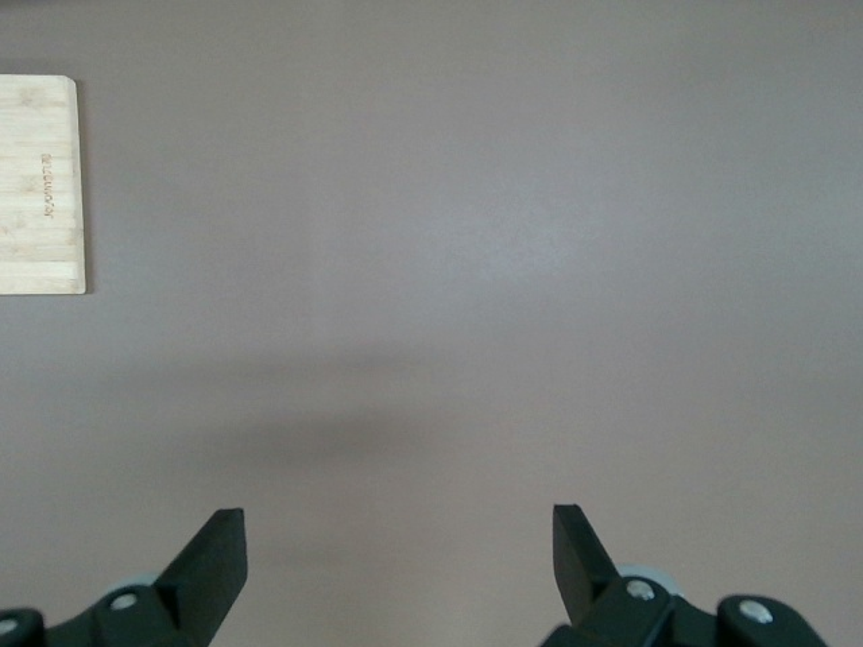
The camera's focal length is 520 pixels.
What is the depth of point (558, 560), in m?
0.143
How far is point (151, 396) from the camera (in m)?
0.608
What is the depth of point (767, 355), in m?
0.615
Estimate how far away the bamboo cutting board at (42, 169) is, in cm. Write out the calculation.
Physical span ≈ 24.0 cm
Edges: (42, 76), (42, 293)
Apparent span = 293 − 76 = 217 px
Distance from the camera = focal length × physical span ÷ apparent span = 520 × 24.0 ÷ 217 = 57.5 cm
